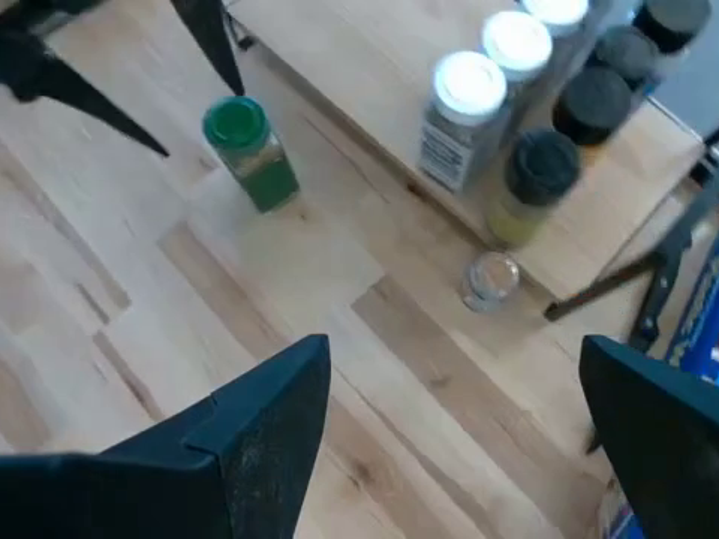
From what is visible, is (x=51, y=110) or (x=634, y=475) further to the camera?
(x=51, y=110)

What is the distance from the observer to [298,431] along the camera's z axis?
0.087 metres

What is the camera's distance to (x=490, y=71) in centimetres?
29.3

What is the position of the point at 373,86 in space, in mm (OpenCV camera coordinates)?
(13, -159, 421)

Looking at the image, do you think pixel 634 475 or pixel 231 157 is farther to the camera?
pixel 231 157

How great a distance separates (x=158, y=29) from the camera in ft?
1.666

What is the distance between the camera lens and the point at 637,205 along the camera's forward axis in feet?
1.228

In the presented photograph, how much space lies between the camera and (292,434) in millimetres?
83

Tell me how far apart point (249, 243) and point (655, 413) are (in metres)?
0.392

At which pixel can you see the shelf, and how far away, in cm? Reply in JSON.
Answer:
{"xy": [583, 202], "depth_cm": 37.7}

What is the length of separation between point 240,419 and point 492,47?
29.9 centimetres

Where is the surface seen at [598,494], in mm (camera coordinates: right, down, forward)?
(186, 176, 356)

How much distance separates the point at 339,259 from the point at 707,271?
318 millimetres

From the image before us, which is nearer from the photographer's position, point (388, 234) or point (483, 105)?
point (483, 105)

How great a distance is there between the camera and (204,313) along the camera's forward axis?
16.59 inches

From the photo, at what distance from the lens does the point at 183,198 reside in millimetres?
453

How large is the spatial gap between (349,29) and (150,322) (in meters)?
0.309

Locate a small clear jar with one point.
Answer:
[493,280]

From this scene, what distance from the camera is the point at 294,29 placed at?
1.453ft

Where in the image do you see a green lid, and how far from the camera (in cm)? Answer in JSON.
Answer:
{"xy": [235, 120], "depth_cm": 34.4}
